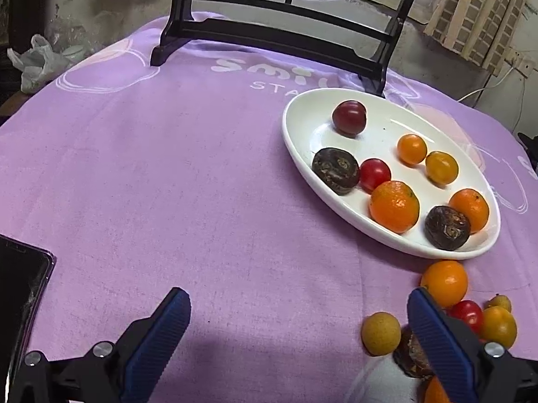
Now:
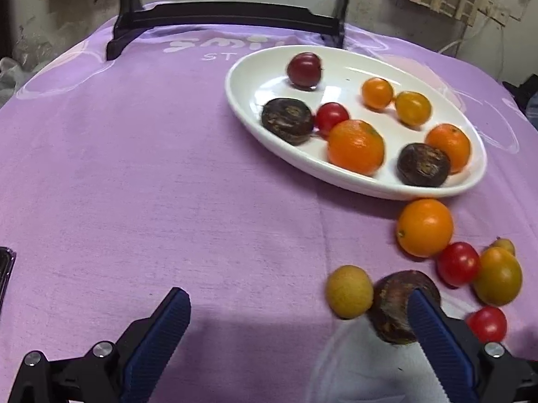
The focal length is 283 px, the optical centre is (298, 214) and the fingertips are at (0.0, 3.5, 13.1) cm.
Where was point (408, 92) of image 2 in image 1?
[439, 152]
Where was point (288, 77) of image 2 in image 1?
[334, 122]
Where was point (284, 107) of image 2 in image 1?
[335, 158]
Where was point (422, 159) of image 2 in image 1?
[448, 223]
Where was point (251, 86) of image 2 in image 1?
[302, 127]
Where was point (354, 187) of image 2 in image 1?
[390, 243]
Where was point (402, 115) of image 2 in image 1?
[431, 173]
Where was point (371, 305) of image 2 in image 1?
[398, 346]
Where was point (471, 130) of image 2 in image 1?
[490, 194]
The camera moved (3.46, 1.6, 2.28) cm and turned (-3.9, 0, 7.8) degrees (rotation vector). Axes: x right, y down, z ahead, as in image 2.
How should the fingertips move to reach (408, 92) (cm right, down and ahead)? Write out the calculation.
Same point in image 1: (439, 152)
Lens distortion: too large to triangulate
Depth: about 25.7 cm
Right of the camera: about 11.4 cm
Down from the camera: about -12.6 cm
Offset = (right, down, depth) - fingertips = (11.4, -12.6, 25.7) - (0.0, 3.5, 13.1) = (11.4, -16.1, 12.6) cm
If I closed now, would that point be between the fingertips? no
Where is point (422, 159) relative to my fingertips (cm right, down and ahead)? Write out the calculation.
Same point in image 1: (448, 223)
Lens distortion: too large to triangulate
Depth: about 19.2 cm
Right of the camera: about 9.2 cm
Down from the camera: about -4.1 cm
Offset = (right, down, depth) - fingertips = (9.2, -4.1, 19.2) - (0.0, 3.5, 13.1) = (9.2, -7.6, 6.1) cm
If I closed now, would that point be between the fingertips? no
